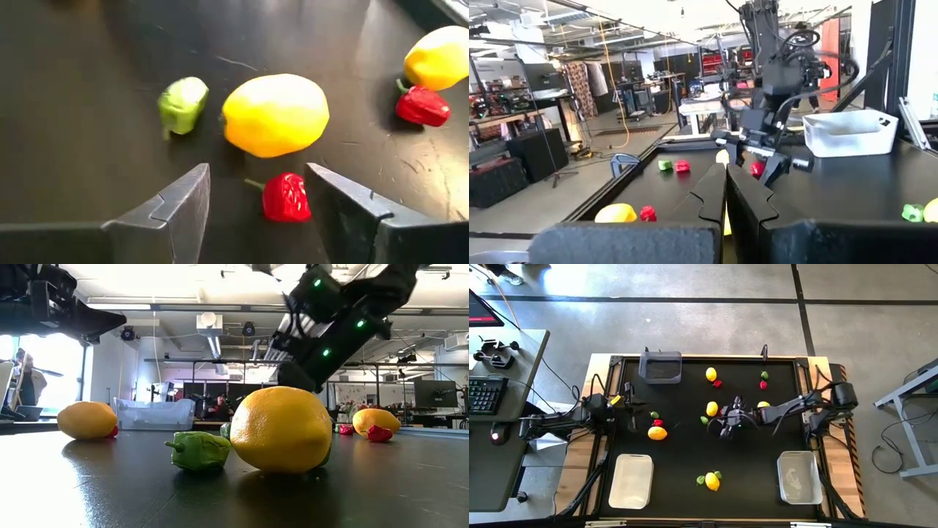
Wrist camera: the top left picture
- estimated depth of the lemon located at (x=275, y=113): 12.5 cm
- d(the spot at (x=207, y=191), the lemon located at (x=275, y=113)): 5.4 cm
- the spot at (x=131, y=248) distance from viewpoint: 4.1 cm
